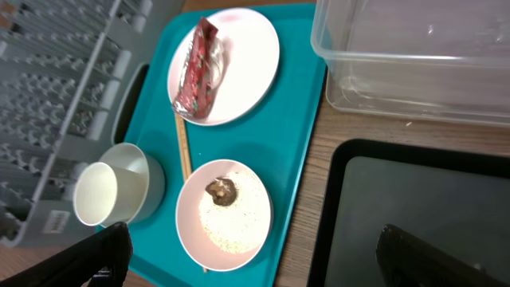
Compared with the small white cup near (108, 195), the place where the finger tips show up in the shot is lower.
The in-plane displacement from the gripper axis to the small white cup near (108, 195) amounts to 173 millimetres left and 114 millimetres down.
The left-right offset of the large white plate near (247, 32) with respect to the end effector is 10 millimetres left.
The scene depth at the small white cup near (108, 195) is 307 millimetres.
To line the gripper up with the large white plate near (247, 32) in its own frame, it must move 61 millimetres up.
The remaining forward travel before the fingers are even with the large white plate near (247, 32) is 348 millimetres.
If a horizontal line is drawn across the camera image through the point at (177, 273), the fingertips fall above it.
